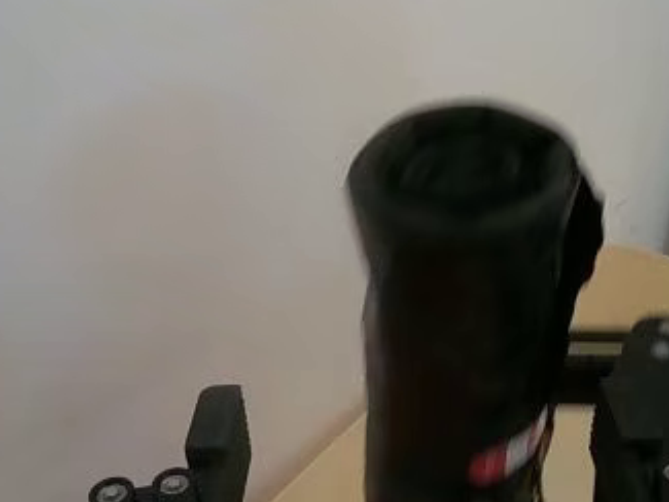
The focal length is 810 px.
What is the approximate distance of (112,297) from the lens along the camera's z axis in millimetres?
257

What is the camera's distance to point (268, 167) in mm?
304

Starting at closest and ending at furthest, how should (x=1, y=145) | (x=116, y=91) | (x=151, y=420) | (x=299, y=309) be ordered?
(x=1, y=145) → (x=116, y=91) → (x=151, y=420) → (x=299, y=309)

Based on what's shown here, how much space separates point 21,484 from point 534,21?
0.34 m

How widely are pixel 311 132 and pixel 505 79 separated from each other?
15.9cm

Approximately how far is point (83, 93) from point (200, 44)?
4.6 centimetres

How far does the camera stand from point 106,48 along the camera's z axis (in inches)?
9.19

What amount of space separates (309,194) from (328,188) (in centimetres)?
1.2

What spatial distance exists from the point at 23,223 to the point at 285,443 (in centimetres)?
17.8

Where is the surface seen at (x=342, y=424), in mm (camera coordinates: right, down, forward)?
(4, 88, 405)

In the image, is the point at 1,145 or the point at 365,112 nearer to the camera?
the point at 1,145

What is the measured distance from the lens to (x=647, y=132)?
0.67 m

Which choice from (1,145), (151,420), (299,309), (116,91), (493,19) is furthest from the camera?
(493,19)

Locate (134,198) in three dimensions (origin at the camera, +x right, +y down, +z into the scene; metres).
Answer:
(-0.060, -0.015, 0.256)

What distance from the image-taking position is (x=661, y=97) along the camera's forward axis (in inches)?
26.62

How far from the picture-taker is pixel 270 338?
0.33 m

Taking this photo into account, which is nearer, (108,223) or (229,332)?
(108,223)

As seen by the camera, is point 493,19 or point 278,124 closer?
point 278,124

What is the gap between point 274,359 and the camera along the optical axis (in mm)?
340

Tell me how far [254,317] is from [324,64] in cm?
10.0

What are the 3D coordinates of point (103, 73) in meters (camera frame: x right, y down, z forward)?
(-0.063, -0.049, 0.236)

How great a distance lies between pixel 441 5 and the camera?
14.63 inches

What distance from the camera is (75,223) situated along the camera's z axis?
239 millimetres
